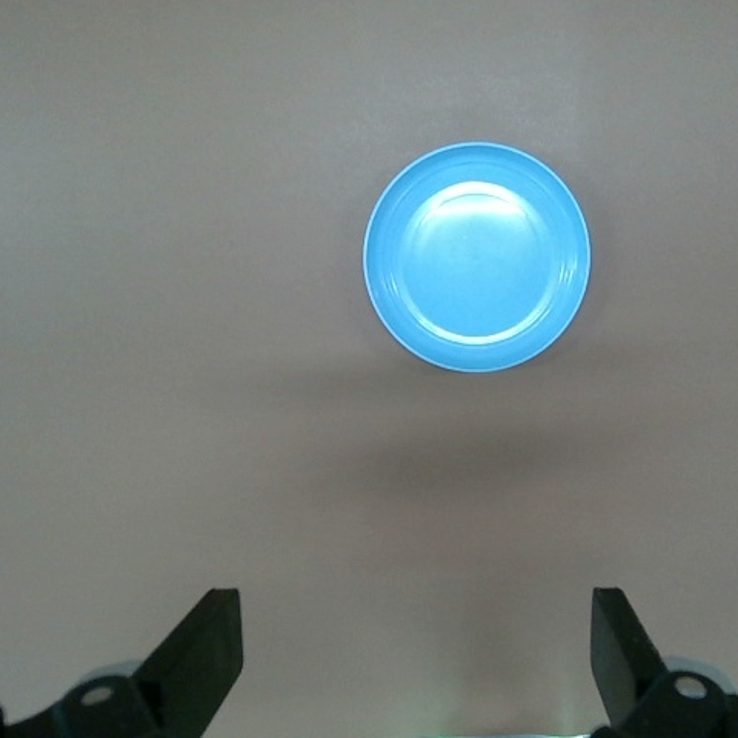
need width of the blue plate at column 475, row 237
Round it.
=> 20 cm.
